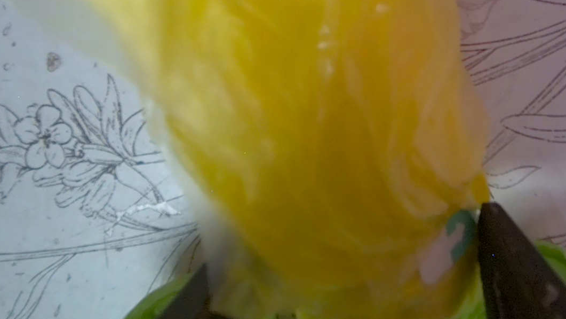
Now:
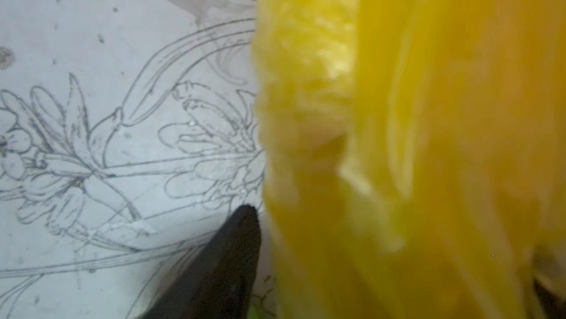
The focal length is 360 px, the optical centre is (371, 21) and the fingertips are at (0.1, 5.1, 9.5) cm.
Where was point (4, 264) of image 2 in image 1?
[41, 245]
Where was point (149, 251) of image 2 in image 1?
[170, 231]
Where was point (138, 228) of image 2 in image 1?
[161, 209]
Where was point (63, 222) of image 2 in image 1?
[96, 205]
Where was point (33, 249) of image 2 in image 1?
[68, 230]
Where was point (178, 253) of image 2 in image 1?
[194, 231]
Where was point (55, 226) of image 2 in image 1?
[89, 209]
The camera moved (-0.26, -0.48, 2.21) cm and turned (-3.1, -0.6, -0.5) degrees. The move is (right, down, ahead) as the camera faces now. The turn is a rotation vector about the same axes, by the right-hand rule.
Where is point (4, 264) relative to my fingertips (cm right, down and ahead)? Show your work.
In image 1: (41, 245)
Lens distortion: small
Corrected for the turn = (41, 245) rotated by (3.1, 0.6, 0.5) degrees = (56, 214)
Parallax in x = 56 - 4 = 52 px
Pixels from centre = 56 - 371 = -315 px
Depth = (focal length × move right - pixels from centre × move ahead) / parallax = (360 × (-0.26) - (-315) × 2.21) / 52 = (-93.6 - (-696.15)) / 52 = 602.55 / 52 = 11.6 cm
Right of the camera ≈ -11.8 cm
Down from the camera ≈ 7.3 cm
From the fingertips = (right, down, depth) - fingertips = (-11.8, 7.3, 11.6) - (0.1, 5.1, 9.5) = (-11.9, 2.2, 2.1) cm
Would the fingertips close on that exact spot? no
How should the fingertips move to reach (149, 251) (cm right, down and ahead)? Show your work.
In image 1: (170, 231)
Lens distortion: small
Corrected for the turn = (170, 231) rotated by (3.1, 0.6, 0.5) degrees = (179, 203)
Parallax in y = 203 - 251 = -48 px
Pixels from centre = 203 - 21 = 182 px
Depth = (focal length × move down - pixels from centre × move ahead) / parallax = (360 × (-0.48) - 182 × 2.21) / (-48) = (-172.8 - 402.22) / (-48) = -575.02 / (-48) = 12.0 cm
Right of the camera ≈ -7.4 cm
Down from the camera ≈ 7.2 cm
From the fingertips = (right, down, depth) - fingertips = (-7.4, 7.2, 12.0) - (0.1, 5.1, 9.5) = (-7.5, 2.1, 2.5) cm
Would the fingertips close on that exact spot? no
